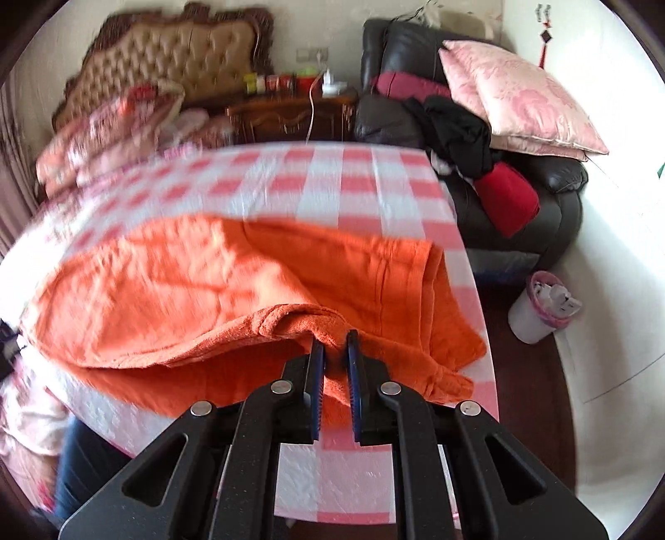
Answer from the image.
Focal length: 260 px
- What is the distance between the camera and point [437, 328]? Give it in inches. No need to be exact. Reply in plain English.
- Maybe 8 in.
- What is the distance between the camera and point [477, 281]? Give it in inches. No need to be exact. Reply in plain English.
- Maybe 34 in.
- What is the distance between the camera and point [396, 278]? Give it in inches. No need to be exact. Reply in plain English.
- Maybe 9 in.
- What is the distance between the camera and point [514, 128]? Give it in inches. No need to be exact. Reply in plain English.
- Maybe 20 in.
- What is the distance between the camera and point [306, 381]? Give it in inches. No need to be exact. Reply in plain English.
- Maybe 3 in.
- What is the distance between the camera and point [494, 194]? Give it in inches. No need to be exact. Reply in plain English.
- Maybe 22 in.
